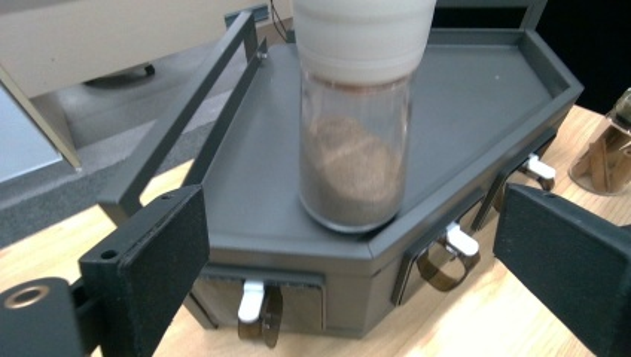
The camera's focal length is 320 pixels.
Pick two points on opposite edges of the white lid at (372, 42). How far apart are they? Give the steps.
Actual size ≈ 5.6 cm
Edge pixels: (298, 42), (426, 42)
Apparent size = 426 − 298 = 128 px
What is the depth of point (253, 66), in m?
0.339
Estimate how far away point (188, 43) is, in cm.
132.4
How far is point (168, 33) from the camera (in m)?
1.258
